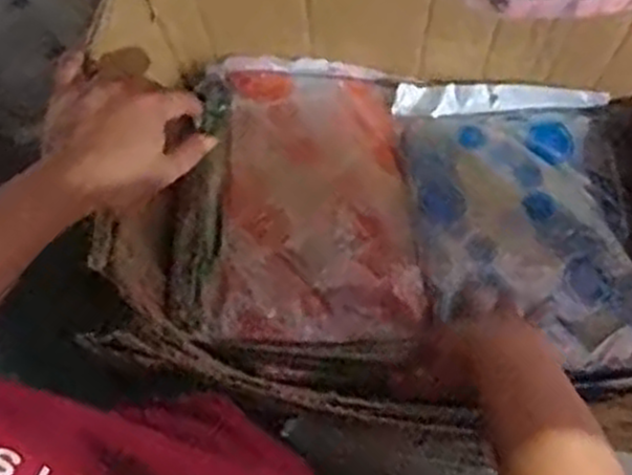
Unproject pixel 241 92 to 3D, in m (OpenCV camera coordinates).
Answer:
(-0.074, -0.144, 0.839)

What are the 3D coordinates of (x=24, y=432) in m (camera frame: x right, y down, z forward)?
(-0.105, 0.071, 0.310)

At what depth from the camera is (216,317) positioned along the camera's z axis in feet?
2.398

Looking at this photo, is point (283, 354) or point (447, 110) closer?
point (283, 354)

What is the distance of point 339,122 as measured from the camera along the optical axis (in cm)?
81.4

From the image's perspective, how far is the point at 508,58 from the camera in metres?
0.769

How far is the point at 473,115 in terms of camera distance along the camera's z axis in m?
0.829

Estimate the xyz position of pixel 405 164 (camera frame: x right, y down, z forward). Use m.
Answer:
(0.086, -0.070, 0.798)

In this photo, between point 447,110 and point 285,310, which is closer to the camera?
point 285,310

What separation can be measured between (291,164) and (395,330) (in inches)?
7.56

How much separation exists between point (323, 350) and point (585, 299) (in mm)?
239

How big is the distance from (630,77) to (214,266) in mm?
416

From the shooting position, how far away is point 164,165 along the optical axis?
587 mm

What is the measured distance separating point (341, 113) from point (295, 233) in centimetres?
13.3

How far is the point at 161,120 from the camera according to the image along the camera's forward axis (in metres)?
0.589

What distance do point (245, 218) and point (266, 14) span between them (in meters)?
0.184

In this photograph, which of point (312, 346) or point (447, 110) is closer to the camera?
point (312, 346)

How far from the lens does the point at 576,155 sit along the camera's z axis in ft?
2.706

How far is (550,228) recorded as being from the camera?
0.766 m

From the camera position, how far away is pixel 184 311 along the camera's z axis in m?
0.735

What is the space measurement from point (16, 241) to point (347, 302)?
0.323m
